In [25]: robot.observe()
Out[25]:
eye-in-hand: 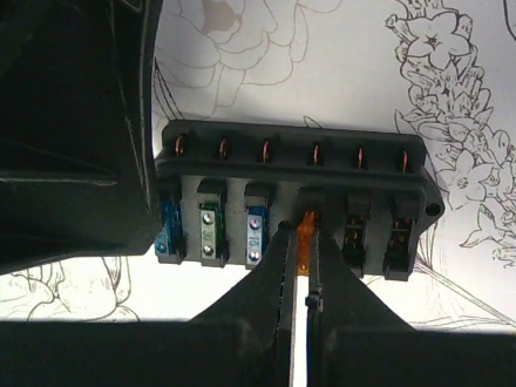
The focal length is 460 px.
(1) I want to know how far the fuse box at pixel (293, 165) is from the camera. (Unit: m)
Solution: 0.154
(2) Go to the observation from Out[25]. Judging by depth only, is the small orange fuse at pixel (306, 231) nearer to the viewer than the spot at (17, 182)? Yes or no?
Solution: no
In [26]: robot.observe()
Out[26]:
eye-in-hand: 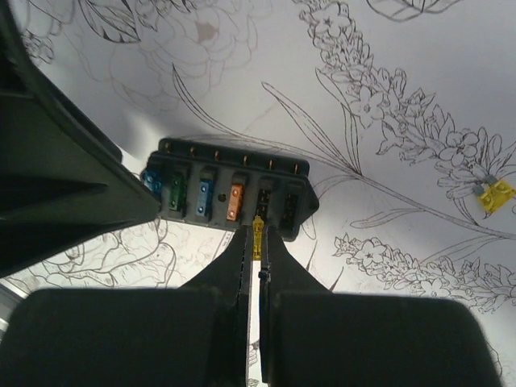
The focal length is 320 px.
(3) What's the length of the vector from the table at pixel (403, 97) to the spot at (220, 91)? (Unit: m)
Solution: 0.109
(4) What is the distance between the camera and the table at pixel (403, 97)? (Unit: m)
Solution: 0.186
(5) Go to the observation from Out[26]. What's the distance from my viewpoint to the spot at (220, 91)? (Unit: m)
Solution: 0.193
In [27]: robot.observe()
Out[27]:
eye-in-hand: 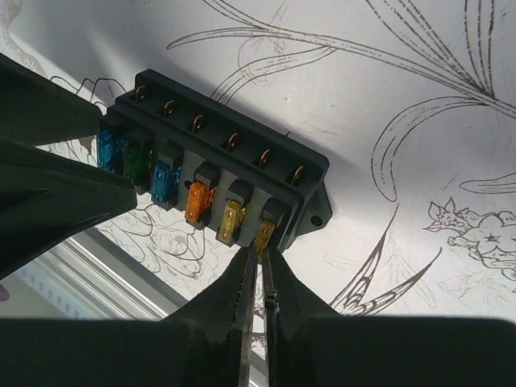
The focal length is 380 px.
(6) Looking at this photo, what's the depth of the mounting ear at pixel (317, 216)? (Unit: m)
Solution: 0.164
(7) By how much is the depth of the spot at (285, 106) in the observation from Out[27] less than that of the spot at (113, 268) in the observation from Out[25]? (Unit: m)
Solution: 0.057
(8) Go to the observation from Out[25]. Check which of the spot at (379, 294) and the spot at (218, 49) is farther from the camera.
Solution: spot at (379, 294)
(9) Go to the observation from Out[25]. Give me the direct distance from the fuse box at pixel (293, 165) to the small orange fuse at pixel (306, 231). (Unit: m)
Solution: 0.027
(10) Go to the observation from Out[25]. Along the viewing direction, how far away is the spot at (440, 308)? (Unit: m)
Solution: 0.194
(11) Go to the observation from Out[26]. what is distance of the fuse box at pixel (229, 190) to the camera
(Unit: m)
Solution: 0.177
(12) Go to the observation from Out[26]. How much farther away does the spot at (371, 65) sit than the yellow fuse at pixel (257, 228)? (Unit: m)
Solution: 0.045
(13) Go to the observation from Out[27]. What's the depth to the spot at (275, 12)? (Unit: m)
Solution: 0.136
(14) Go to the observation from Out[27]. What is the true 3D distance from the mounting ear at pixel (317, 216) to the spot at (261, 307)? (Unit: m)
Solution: 0.091
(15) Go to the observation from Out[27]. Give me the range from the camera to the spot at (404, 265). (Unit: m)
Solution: 0.164
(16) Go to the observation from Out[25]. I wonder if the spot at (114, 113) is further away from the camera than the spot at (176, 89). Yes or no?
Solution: no
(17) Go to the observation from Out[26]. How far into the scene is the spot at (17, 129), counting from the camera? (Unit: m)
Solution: 0.099
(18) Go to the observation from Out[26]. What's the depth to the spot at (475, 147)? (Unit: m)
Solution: 0.189
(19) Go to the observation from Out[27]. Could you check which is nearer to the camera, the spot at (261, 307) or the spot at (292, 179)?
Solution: spot at (292, 179)
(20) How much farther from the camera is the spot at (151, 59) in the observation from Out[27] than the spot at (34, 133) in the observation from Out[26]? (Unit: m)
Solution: 0.068
